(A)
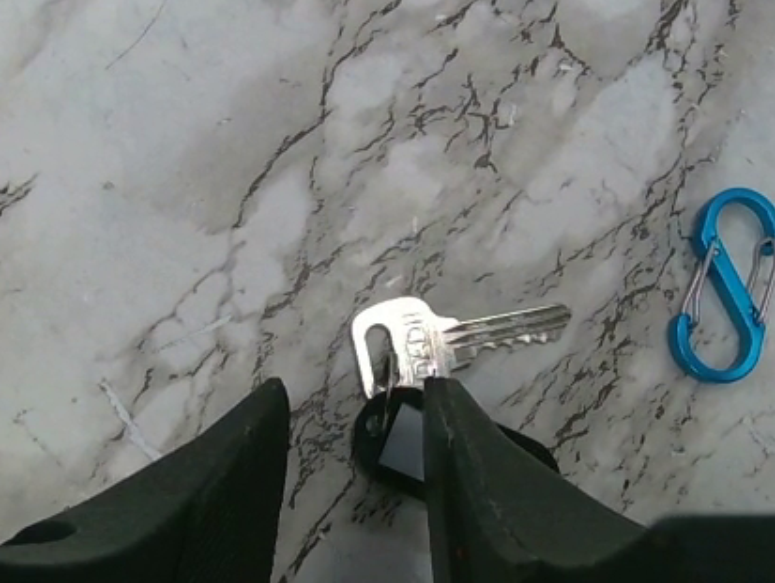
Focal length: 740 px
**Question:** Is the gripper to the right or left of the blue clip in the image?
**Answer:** left

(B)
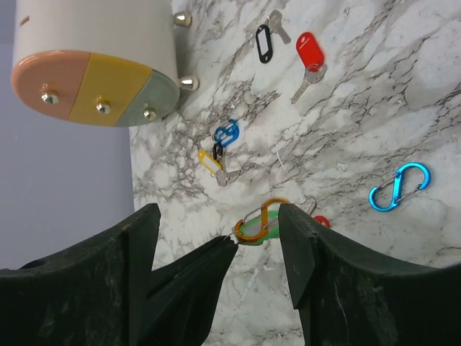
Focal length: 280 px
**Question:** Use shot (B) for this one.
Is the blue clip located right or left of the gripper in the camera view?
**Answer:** right

